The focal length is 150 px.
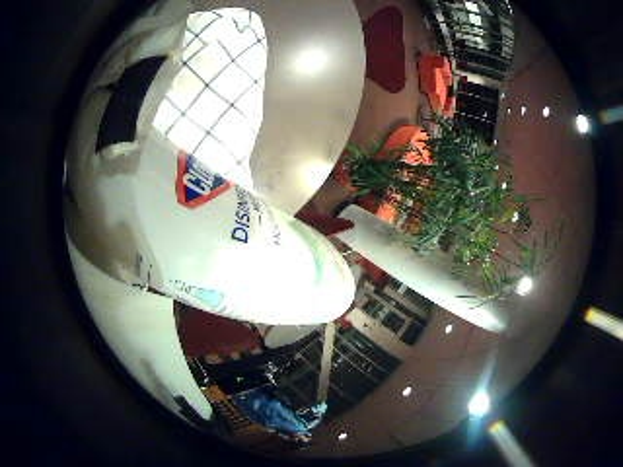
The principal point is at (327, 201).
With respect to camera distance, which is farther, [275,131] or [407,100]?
[407,100]

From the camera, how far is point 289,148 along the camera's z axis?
329 millimetres

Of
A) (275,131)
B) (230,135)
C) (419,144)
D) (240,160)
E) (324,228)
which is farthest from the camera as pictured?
(419,144)

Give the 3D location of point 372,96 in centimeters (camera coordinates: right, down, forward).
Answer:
(55.9, -129.4, 163.0)

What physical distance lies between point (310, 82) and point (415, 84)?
3582 mm

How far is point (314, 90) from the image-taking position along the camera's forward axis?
30.7cm

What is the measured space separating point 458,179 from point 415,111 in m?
3.240

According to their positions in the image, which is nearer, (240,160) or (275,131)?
(240,160)

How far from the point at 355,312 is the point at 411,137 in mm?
4103

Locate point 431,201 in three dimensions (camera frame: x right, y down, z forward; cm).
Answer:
(65.1, 3.3, 82.5)

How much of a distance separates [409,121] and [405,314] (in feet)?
17.612

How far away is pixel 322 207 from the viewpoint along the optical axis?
1724 mm

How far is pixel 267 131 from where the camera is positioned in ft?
0.911

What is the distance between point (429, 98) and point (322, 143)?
14.525ft

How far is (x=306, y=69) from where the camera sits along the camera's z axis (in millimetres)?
269

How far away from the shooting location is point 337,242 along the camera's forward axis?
237.3 centimetres

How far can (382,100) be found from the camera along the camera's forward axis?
180.2cm

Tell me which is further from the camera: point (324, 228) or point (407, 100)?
point (407, 100)

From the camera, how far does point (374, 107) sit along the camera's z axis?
173.9 cm

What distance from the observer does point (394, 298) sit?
386.6 centimetres

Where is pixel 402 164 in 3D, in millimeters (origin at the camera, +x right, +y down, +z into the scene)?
(585, -257, 1100)

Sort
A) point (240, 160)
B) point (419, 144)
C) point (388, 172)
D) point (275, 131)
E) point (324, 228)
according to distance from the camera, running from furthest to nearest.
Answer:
point (419, 144) → point (388, 172) → point (324, 228) → point (275, 131) → point (240, 160)

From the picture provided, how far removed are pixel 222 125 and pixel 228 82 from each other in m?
0.070
